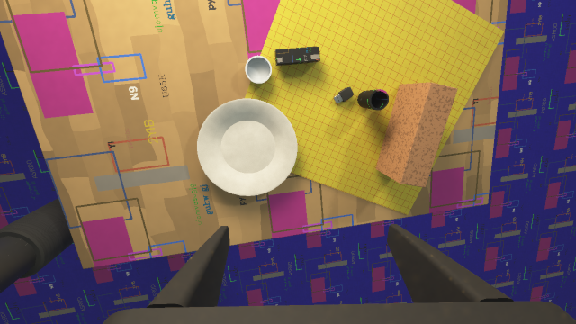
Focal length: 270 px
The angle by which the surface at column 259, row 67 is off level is 0 deg.
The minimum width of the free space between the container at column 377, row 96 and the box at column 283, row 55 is 4 inches.
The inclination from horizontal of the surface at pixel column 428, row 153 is 0 deg.
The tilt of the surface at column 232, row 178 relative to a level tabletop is 27 deg.
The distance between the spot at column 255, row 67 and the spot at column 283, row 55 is 2 inches.
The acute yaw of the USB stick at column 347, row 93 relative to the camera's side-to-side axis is 31 deg.
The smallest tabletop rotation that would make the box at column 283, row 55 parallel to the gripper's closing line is 6 deg.
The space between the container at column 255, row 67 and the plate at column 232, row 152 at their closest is 1 inch.
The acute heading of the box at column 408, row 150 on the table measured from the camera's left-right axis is 78 deg.
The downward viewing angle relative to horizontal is 74 deg.
